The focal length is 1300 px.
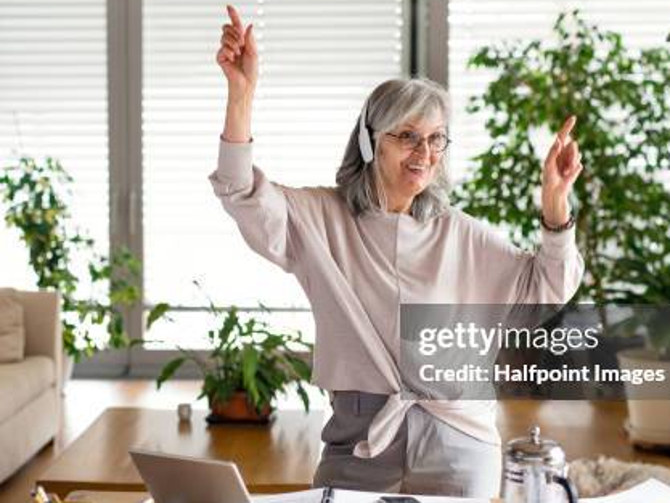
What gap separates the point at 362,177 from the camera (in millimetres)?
2673

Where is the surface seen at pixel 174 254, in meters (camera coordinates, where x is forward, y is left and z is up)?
(6.94, 0.86, -0.02)

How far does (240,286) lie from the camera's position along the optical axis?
693cm

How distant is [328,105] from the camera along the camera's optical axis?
687 cm

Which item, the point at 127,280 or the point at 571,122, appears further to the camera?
the point at 127,280

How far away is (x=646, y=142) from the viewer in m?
5.99

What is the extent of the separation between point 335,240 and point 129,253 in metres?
4.14

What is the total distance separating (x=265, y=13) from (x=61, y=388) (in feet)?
7.28

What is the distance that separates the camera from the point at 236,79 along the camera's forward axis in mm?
2429

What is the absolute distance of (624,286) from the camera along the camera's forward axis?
6775mm

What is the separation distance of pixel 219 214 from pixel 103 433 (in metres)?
2.67

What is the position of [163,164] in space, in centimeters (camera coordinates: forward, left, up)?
(690, 92, 46)

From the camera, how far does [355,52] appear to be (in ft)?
22.4

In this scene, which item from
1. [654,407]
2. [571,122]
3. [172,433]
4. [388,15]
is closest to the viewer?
[571,122]

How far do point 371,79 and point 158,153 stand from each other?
47.4 inches

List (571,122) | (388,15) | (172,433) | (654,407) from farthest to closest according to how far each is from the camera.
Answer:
(388,15), (654,407), (172,433), (571,122)

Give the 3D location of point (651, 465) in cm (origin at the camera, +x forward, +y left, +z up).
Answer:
(495, -120, -81)

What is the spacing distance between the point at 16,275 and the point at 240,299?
1.22m

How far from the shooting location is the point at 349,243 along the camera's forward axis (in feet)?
8.75

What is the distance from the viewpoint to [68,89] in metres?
6.91

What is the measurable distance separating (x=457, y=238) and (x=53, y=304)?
3.10 m

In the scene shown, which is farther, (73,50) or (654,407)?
(73,50)

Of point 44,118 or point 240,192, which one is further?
point 44,118
